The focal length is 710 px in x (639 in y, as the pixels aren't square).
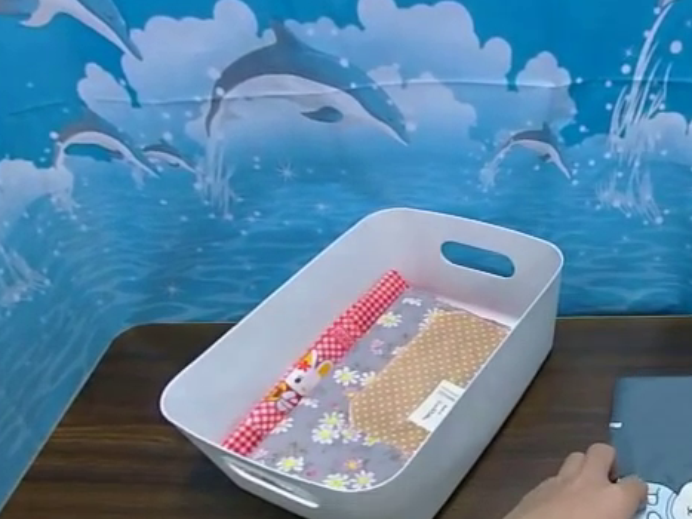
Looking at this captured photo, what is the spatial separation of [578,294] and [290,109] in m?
0.330

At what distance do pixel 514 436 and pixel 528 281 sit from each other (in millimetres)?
162

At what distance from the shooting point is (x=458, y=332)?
64.9 cm

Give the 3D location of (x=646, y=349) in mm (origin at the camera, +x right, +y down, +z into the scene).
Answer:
(300, 98, 666)

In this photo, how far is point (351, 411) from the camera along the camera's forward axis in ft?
1.991

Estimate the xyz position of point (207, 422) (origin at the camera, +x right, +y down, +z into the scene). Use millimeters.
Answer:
(-105, 141, 577)

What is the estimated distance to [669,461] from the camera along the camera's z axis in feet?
1.632

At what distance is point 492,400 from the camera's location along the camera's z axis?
532 mm

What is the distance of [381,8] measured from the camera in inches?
21.94

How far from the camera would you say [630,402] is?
0.543m

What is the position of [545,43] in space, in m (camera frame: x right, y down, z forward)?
(0.153, -0.186, 0.548)

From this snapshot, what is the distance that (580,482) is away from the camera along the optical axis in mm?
422

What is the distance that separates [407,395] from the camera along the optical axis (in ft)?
1.992

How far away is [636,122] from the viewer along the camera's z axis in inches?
22.50

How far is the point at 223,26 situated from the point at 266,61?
3.8 cm

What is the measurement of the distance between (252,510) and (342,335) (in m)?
0.186
